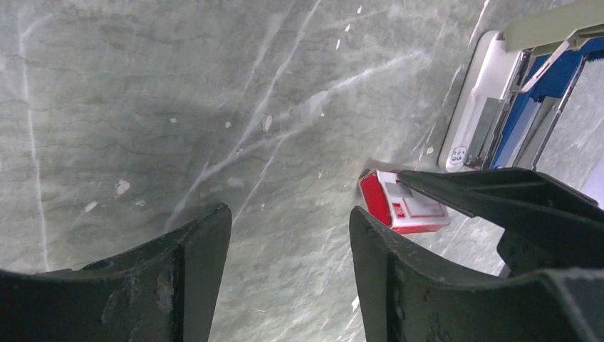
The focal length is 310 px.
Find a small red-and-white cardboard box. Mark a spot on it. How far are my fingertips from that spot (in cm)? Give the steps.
Where the fingertips would meet: at (288, 209), depth ≈ 14.9 cm
Small red-and-white cardboard box: at (409, 213), depth ≈ 19.0 cm
Forward = object depth - fingertip depth = 19.0 - 14.9 = 4.1 cm
Right of the fingertips ≈ 7.3 cm
Down from the fingertips ≈ 0.8 cm
Straight-line distance = √(forward² + right² + down²) = √(4.1² + 7.3² + 0.8²) = 8.4 cm
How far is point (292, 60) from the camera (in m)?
0.141
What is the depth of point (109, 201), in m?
0.120
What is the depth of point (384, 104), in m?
0.187
